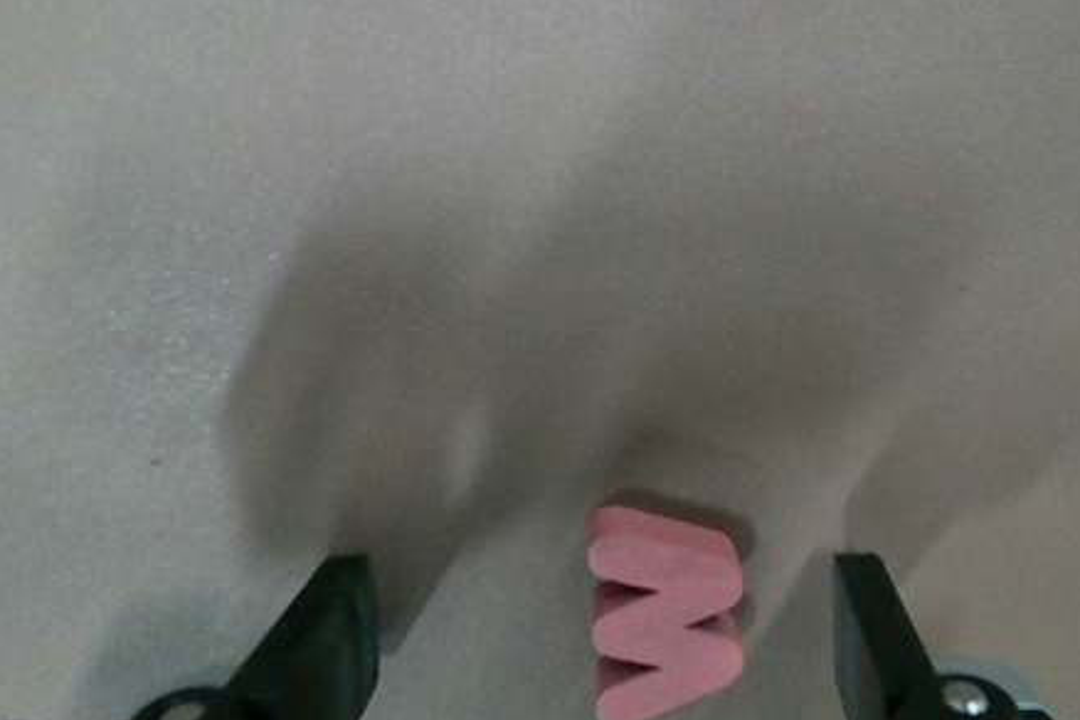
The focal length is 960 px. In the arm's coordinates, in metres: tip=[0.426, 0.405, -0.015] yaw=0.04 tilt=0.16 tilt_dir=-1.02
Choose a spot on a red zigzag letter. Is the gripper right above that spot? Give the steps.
Red zigzag letter: at (666, 617)
Going straight down, the gripper lands at: (605, 583)
Offset right in the image ≈ 0.009 m
Offset up in the image ≈ 0.005 m (measured parallel to the ground, though from here the point appears below the landing spot)
Image right, in the arm's axes = (cos(yaw), sin(yaw)) = (cos(0.04), sin(0.04)) = (0.999, 0.040)
Image up, in the arm's axes = (-sin(yaw), cos(yaw)) = (-0.040, 0.999)
Move = offset right · image right + offset up · image up = 0.009 · (0.999, 0.040) + 0.005 · (-0.040, 0.999) = (0.009, 0.005) m
Goal = tip + move = (0.426, 0.405) + (0.009, 0.005) = (0.435, 0.410) m
Distance to move = √(0.009² + 0.005²) = 0.010 m
Lined up (within 0.02 m)? 0.010 < 0.02, so yes
